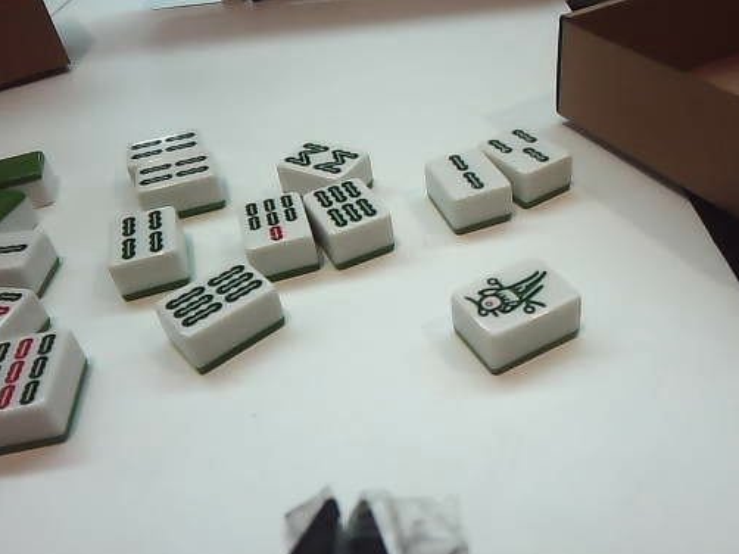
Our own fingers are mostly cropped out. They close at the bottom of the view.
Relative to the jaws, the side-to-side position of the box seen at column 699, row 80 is 5.4 in to the right.
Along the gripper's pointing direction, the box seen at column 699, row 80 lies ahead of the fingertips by 9.4 in.
